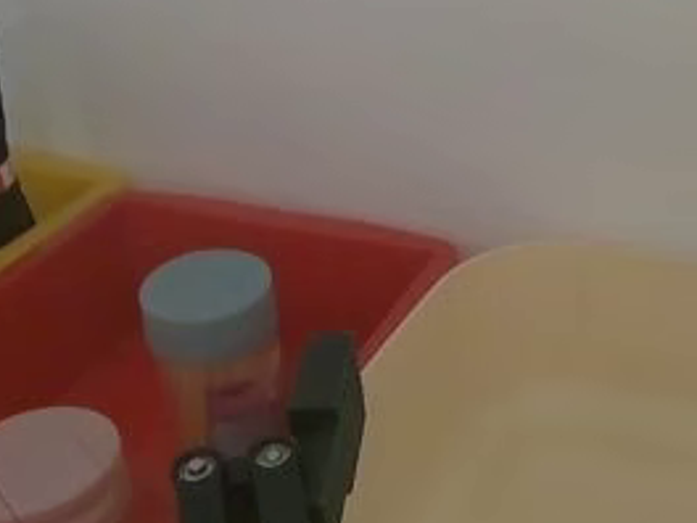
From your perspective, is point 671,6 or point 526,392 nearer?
point 671,6

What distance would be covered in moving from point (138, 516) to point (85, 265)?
0.123 metres

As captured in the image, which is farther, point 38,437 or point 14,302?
point 14,302

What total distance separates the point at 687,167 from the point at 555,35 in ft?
0.253

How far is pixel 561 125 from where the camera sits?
1.416 ft

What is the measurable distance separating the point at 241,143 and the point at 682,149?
0.208 meters

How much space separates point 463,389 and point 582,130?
0.119m

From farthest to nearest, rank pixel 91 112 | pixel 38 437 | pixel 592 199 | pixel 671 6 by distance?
pixel 91 112 > pixel 592 199 > pixel 671 6 > pixel 38 437

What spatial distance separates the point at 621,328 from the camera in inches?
16.78

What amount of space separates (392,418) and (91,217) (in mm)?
188

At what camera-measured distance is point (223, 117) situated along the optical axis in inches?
19.73

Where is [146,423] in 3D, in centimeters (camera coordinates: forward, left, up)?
(47.0, 8.3, -6.8)

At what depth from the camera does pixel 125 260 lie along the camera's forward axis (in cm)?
51.4

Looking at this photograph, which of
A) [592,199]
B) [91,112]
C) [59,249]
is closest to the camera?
[592,199]

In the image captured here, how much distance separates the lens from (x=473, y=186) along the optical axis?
1.519ft

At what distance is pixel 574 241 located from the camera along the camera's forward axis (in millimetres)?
419

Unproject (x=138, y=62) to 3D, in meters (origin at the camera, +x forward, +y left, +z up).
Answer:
(0.509, 0.097, 0.095)

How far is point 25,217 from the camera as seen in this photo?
1.625ft

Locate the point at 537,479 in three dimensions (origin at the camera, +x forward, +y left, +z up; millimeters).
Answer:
(415, -76, -86)

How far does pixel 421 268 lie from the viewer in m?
0.450

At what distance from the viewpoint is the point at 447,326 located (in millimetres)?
413

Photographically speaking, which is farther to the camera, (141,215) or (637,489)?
(141,215)
